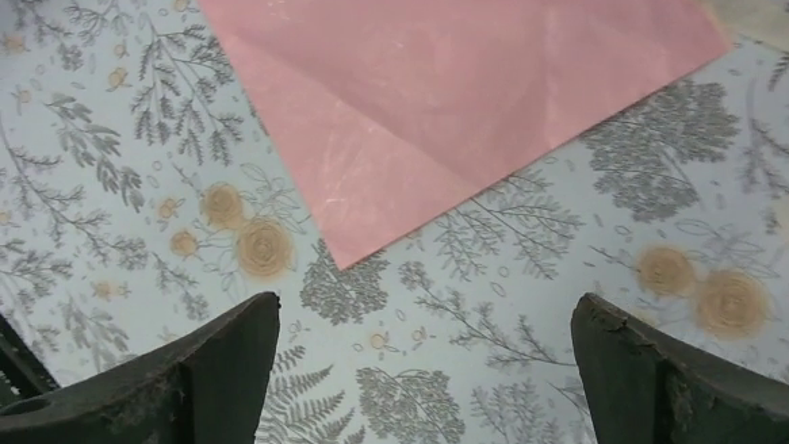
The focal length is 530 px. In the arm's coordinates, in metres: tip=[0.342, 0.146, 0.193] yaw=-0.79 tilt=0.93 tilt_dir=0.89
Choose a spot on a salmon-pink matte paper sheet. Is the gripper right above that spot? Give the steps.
Salmon-pink matte paper sheet: at (413, 56)
Spot straight below the gripper: (466, 283)
Error right in the image ≈ -0.032 m
Error up in the image ≈ 0.143 m
Image right, in the arm's axes = (cos(yaw), sin(yaw)) = (cos(-0.79), sin(-0.79)) = (0.704, -0.710)
Image up, in the arm's axes = (-sin(yaw), cos(yaw)) = (0.710, 0.704)
Move = error right × image right + error up × image up = -0.032 × (0.704, -0.710) + 0.143 × (0.710, 0.704) = (0.079, 0.123) m
Goal = tip + move = (0.342, 0.146) + (0.079, 0.123) = (0.421, 0.269) m
Length of the move = √(0.079² + 0.123²) = 0.146 m
Lined up (within 0.02 m)? 0.146 ≥ 0.02, so no
